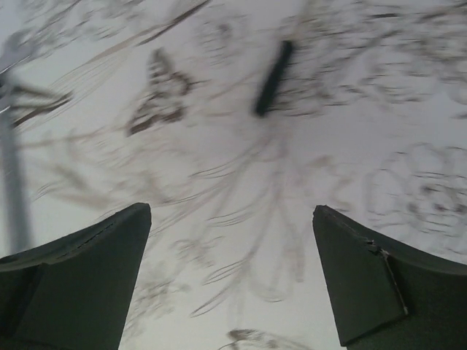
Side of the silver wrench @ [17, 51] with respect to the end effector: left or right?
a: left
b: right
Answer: a
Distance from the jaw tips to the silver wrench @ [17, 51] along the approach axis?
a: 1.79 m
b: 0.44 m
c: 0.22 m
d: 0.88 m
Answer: c
